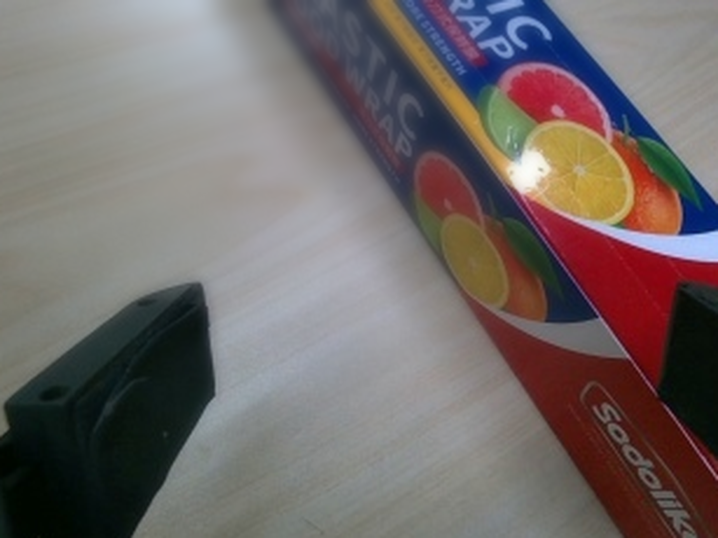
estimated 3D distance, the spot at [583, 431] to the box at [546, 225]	6.2 centimetres
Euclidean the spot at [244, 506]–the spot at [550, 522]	8.7 centimetres
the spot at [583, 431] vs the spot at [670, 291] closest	the spot at [670, 291]
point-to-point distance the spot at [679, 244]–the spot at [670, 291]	1.9 centimetres
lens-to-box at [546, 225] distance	12.1 centimetres
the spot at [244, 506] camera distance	13.5 centimetres
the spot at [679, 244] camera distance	12.1 centimetres
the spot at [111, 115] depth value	17.6 centimetres
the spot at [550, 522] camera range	14.3 centimetres
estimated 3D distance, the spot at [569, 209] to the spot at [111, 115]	15.1 centimetres
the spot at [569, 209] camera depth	12.4 centimetres
